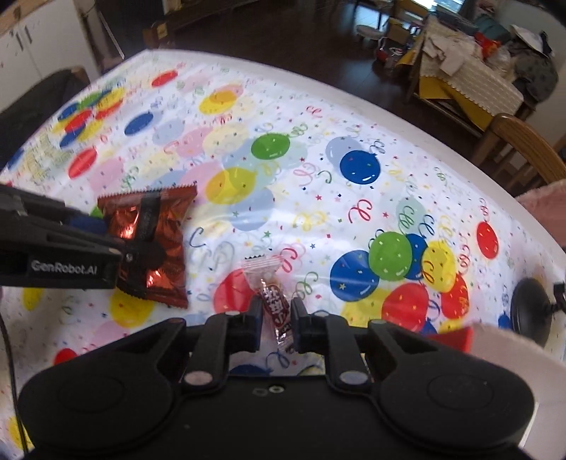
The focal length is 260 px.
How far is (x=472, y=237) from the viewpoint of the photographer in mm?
240

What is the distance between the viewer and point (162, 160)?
0.855 ft

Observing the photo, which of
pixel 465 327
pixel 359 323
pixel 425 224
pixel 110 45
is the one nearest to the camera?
pixel 465 327

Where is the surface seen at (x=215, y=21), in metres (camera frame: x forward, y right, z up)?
(2.015, -0.660, 2.334)

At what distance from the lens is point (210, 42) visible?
1758mm

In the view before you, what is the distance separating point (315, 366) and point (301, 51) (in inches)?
88.69

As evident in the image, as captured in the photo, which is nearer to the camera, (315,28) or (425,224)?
(425,224)

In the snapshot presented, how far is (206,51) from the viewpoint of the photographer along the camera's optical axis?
1.67 metres

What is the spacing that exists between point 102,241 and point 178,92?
0.30 meters

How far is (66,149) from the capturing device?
10.61 inches

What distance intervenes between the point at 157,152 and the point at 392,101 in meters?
1.77

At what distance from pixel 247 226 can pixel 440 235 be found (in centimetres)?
19.7

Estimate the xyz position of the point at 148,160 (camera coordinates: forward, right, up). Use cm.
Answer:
(26.1, -14.4, 9.1)

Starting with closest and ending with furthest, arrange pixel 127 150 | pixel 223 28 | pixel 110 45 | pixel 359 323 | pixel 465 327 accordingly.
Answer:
pixel 465 327 < pixel 359 323 < pixel 127 150 < pixel 110 45 < pixel 223 28

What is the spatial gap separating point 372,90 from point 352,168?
171.2 centimetres

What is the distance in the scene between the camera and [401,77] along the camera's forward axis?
62.30 inches

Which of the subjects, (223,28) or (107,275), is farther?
(223,28)

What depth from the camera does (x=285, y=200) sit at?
245 millimetres

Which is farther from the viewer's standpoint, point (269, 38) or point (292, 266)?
point (269, 38)

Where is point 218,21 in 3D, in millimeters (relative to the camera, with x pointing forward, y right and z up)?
(2017, -621, 2328)

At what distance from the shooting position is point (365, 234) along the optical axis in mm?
234

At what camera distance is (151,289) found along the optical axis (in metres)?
0.18

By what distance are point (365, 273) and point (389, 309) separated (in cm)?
3.8
